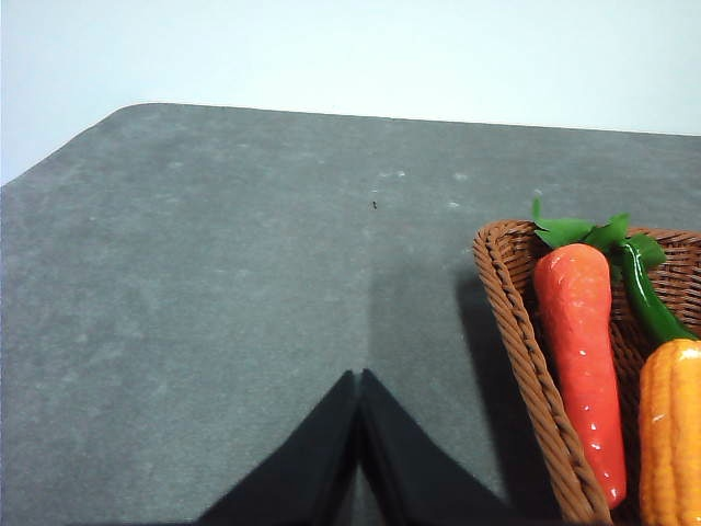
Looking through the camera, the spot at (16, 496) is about 218 millimetres away.
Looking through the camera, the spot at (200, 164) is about 537 millimetres away.
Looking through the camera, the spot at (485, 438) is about 260 millimetres away.
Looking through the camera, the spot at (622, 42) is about 666 millimetres away.
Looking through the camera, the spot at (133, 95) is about 705 millimetres away.
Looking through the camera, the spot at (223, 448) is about 246 millimetres away.
